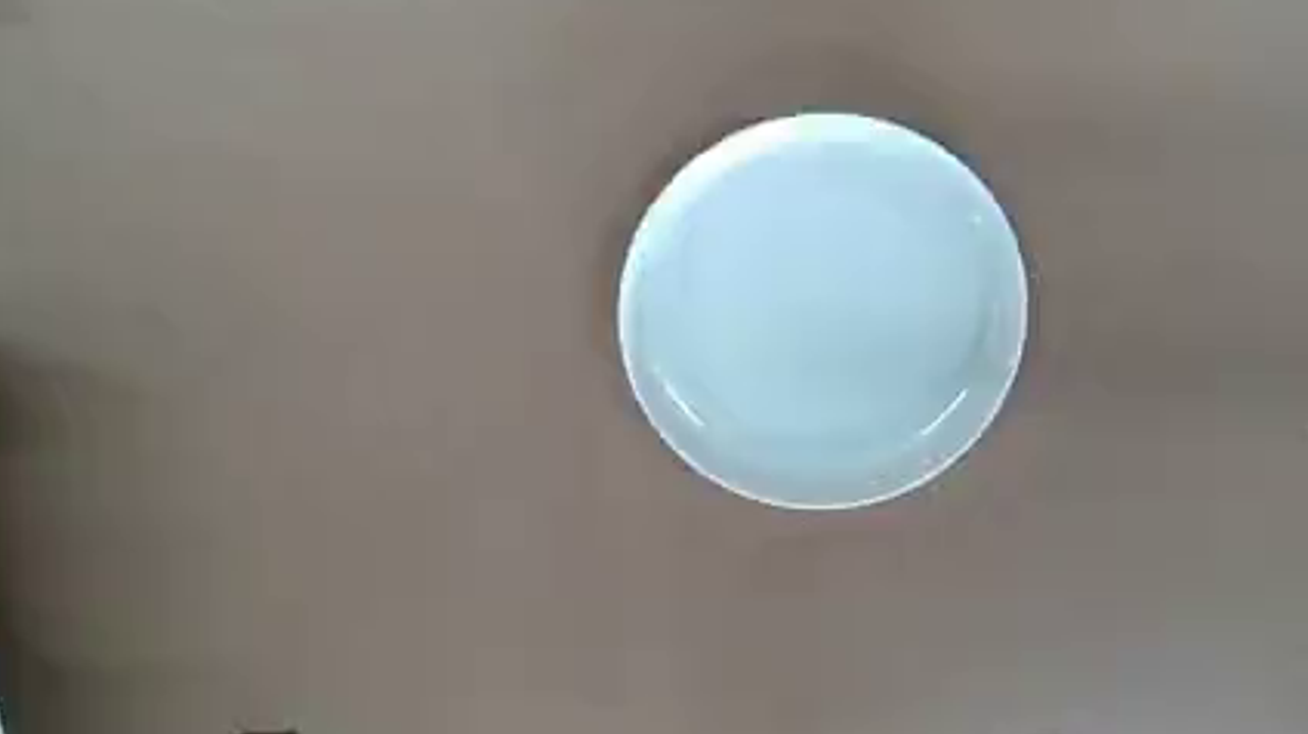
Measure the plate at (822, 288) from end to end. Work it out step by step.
True size ≈ 18.7 cm
Endpoints: (618, 311), (1025, 311)
Size in the image = 1025 − 618 = 407 px
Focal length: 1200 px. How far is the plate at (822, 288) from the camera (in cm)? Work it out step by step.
Depth = focal length × true size ÷ size in the image = 1200 × 18.7 ÷ 407 = 55.1 cm
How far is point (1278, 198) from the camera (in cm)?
55.3
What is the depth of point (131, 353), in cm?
57.0
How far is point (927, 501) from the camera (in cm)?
59.5
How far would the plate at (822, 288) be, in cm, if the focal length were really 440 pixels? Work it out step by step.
Depth = focal length × true size ÷ size in the image = 440 × 18.7 ÷ 407 = 20.2 cm
